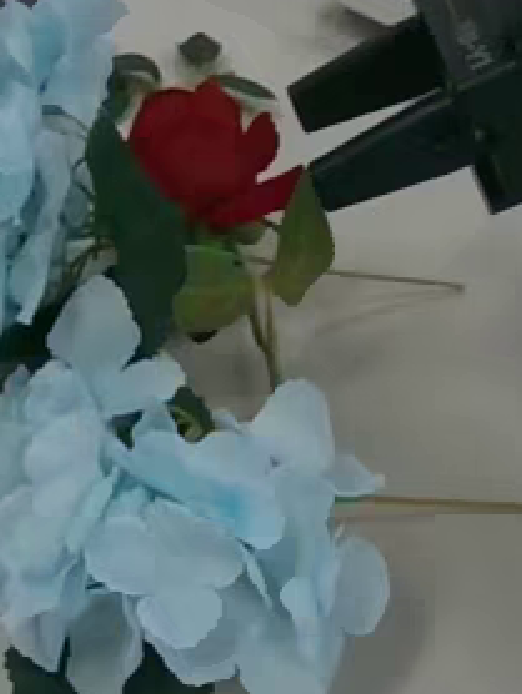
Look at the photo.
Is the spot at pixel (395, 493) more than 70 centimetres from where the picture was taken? No
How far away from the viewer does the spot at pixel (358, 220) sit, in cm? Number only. 55.7
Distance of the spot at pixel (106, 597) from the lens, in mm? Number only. 304
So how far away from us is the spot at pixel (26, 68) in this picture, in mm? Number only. 355
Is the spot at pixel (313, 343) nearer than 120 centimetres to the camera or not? Yes
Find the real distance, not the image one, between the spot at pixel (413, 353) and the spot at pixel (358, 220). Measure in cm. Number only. 10.1
